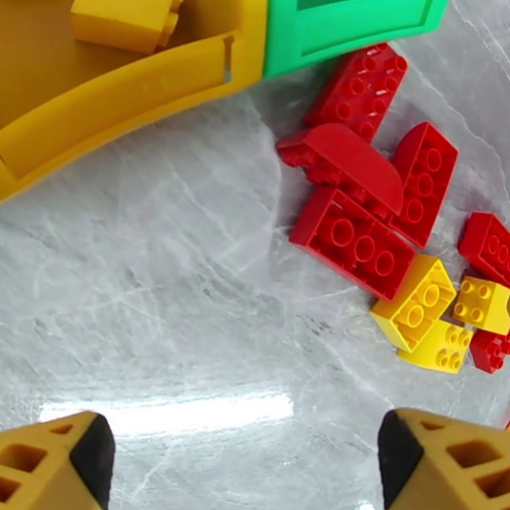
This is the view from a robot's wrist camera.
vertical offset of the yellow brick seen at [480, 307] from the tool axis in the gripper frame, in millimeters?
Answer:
down by 64
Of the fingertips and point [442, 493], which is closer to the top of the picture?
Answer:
the fingertips
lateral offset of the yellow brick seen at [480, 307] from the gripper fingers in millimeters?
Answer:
right by 153
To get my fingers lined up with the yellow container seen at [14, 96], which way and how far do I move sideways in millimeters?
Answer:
left by 105
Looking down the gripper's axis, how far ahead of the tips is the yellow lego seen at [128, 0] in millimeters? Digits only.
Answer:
99
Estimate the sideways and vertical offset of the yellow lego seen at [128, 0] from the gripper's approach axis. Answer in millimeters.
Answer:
left by 48, then up by 105
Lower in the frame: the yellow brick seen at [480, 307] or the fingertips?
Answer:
the fingertips
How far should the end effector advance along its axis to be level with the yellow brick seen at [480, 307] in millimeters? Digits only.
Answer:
124
